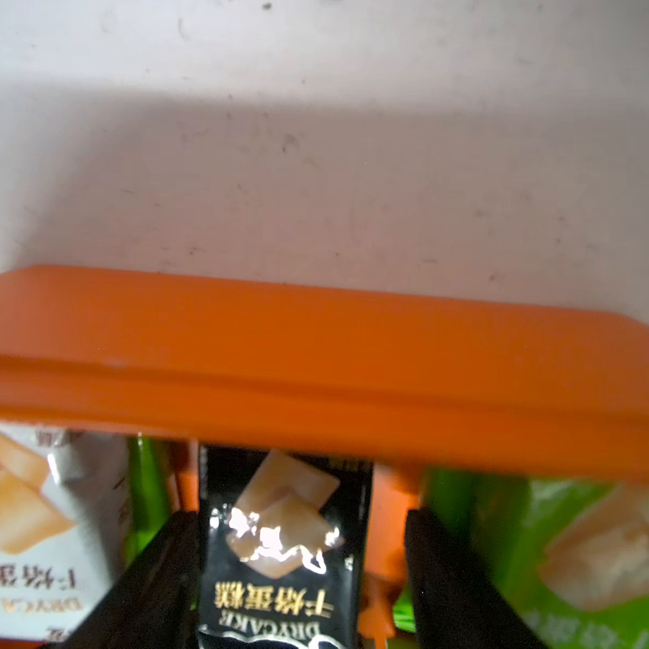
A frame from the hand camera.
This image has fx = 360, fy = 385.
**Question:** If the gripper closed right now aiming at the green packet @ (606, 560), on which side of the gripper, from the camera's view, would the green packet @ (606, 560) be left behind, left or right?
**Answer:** right

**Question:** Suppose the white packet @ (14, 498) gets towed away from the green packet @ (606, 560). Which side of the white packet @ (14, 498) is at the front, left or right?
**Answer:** left

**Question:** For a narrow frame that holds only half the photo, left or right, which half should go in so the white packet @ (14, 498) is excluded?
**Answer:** right

